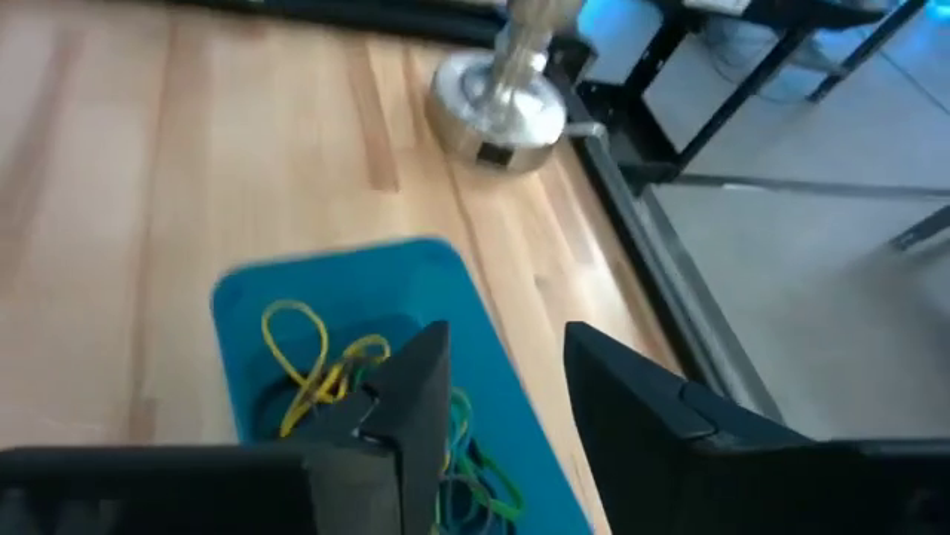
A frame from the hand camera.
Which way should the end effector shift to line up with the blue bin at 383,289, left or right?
left
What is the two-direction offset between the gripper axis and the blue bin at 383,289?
left 6.3 centimetres, then down 5.8 centimetres
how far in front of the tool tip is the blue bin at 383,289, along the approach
roughly 16.6 centimetres
